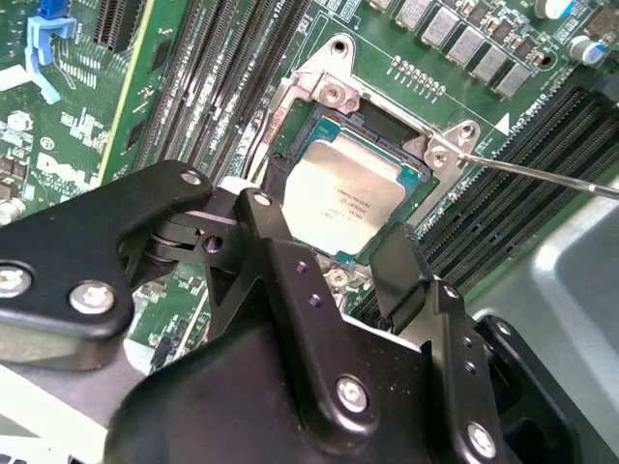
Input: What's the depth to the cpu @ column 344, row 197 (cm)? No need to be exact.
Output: About 15 centimetres
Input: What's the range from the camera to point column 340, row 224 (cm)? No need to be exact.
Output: About 16 centimetres
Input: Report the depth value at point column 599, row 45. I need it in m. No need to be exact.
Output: About 0.12 metres
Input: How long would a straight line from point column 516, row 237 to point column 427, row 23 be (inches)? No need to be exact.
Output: About 4 inches
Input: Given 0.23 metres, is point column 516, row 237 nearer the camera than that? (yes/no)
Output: Yes
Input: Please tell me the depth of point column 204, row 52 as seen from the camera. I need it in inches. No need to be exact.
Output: About 5 inches
